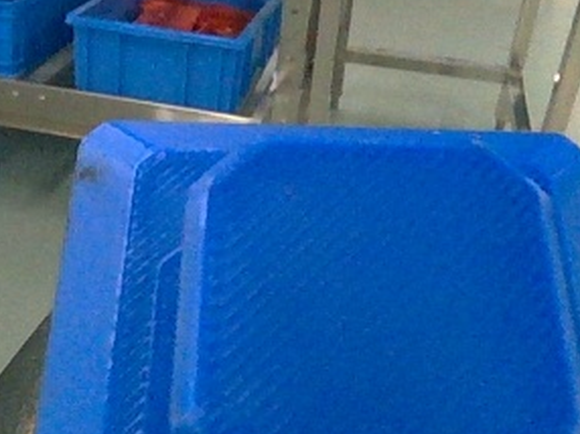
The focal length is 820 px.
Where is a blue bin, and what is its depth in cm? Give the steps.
Position in the image: (126, 57)
Opposite edges: (69, 21), (272, 50)
Size in the image = √((272 − 69)² + (50 − 21)²) = 205 px
Real size ≈ 42.1 cm
Distance from the camera = focal length × real size ÷ size in the image = 820 × 42.1 ÷ 205 = 168.4 cm
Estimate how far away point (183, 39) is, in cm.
154.9
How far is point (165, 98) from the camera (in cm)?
161.9
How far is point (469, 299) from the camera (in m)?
0.066
